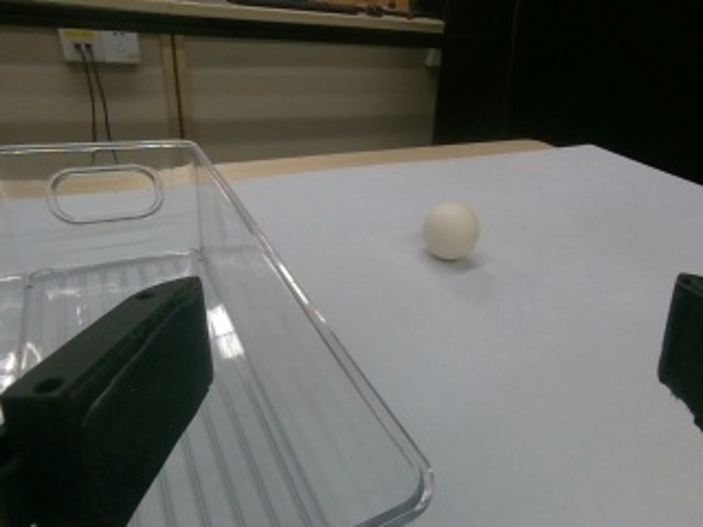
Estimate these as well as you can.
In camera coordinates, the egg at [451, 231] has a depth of 12.4 inches.
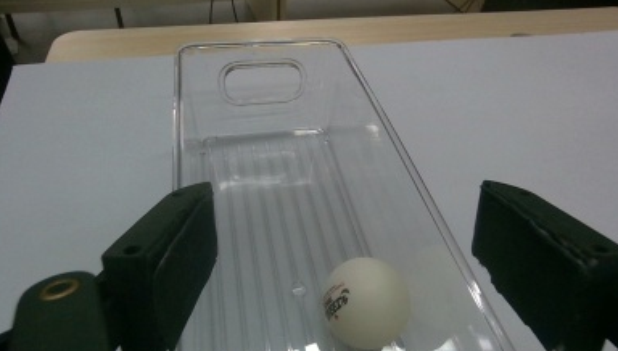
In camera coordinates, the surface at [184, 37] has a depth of 15.3 inches.
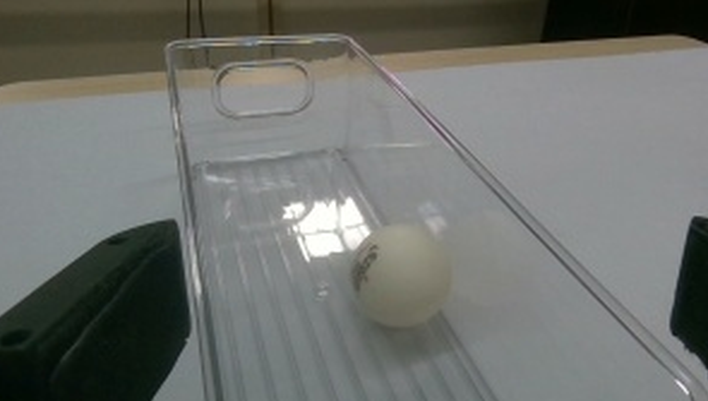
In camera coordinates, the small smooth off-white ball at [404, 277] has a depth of 7.5 inches.
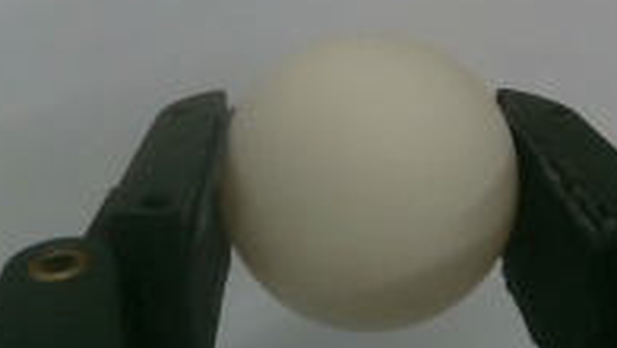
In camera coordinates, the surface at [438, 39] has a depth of 8.7 inches.
